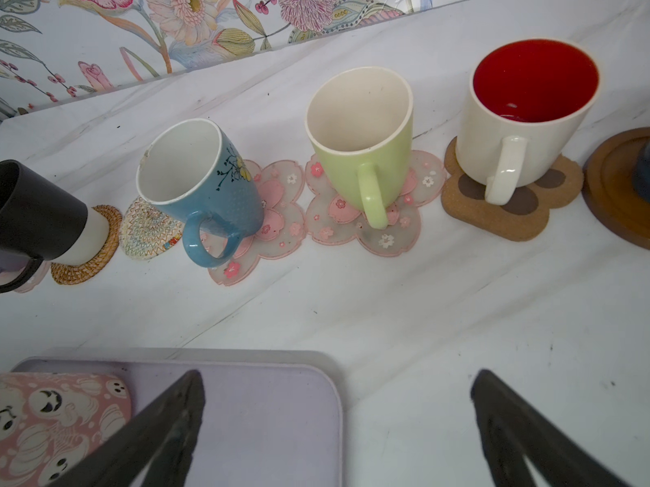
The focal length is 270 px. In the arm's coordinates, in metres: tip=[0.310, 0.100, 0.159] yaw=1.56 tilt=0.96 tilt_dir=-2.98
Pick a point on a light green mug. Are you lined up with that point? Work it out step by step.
Light green mug: pixel (360, 108)
Where the gripper would land if lowered vertically: (376, 380)
Gap right in the image ≈ 0.009 m (measured in the arm's xy plane; from this camera angle, the point appears left of the landing spot)
Gap up in the image ≈ 0.206 m
Image right, in the arm's axes = (cos(yaw), sin(yaw)) = (cos(1.56), sin(1.56)) = (0.011, 1.000)
Image up, in the arm's axes = (-sin(yaw), cos(yaw)) = (-1.000, 0.011)
Move = gap right × image right + gap up × image up = 0.009 × (0.011, 1.000) + 0.206 × (-1.000, 0.011) = (-0.206, 0.011) m
Goal = tip + move = (0.310, 0.100) + (-0.206, 0.011) = (0.104, 0.111) m
Distance to move = √((-0.206)² + 0.011²) = 0.206 m
Lined up (within 0.02 m)? 0.206 ≥ 0.02, so no
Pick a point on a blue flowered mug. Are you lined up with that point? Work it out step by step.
Blue flowered mug: pixel (211, 185)
Where the gripper would land if lowered vertically: (376, 380)
Gap right in the image ≈ -0.112 m
Gap up in the image ≈ 0.134 m
Image right, in the arm's axes = (cos(yaw), sin(yaw)) = (cos(1.56), sin(1.56)) = (0.011, 1.000)
Image up, in the arm's axes = (-sin(yaw), cos(yaw)) = (-1.000, 0.011)
Move = gap right × image right + gap up × image up = -0.112 × (0.011, 1.000) + 0.134 × (-1.000, 0.011) = (-0.135, -0.111) m
Goal = tip + move = (0.310, 0.100) + (-0.135, -0.111) = (0.175, -0.011) m
Distance to move = √((-0.135)² + (-0.111)²) = 0.175 m
Lined up (within 0.02 m)? 0.175 ≥ 0.02, so no
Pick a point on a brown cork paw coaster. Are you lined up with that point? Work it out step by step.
Brown cork paw coaster: pixel (517, 220)
Where the gripper would land if lowered vertically: (376, 380)
Gap right in the image ≈ 0.134 m
Gap up in the image ≈ 0.117 m
Image right, in the arm's axes = (cos(yaw), sin(yaw)) = (cos(1.56), sin(1.56)) = (0.011, 1.000)
Image up, in the arm's axes = (-sin(yaw), cos(yaw)) = (-1.000, 0.011)
Move = gap right × image right + gap up × image up = 0.134 × (0.011, 1.000) + 0.117 × (-1.000, 0.011) = (-0.116, 0.135) m
Goal = tip + move = (0.310, 0.100) + (-0.116, 0.135) = (0.194, 0.235) m
Distance to move = √((-0.116)² + 0.135²) = 0.178 m
Lined up (within 0.02 m)? 0.178 ≥ 0.02, so no
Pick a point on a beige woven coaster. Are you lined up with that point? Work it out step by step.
Beige woven coaster: pixel (67, 274)
Where the gripper would land if lowered vertically: (376, 380)
Gap right in the image ≈ -0.387 m
Gap up in the image ≈ 0.116 m
Image right, in the arm's axes = (cos(yaw), sin(yaw)) = (cos(1.56), sin(1.56)) = (0.011, 1.000)
Image up, in the arm's axes = (-sin(yaw), cos(yaw)) = (-1.000, 0.011)
Move = gap right × image right + gap up × image up = -0.387 × (0.011, 1.000) + 0.116 × (-1.000, 0.011) = (-0.120, -0.386) m
Goal = tip + move = (0.310, 0.100) + (-0.120, -0.386) = (0.190, -0.286) m
Distance to move = √((-0.120)² + (-0.386)²) = 0.404 m
Lined up (within 0.02 m)? 0.404 ≥ 0.02, so no
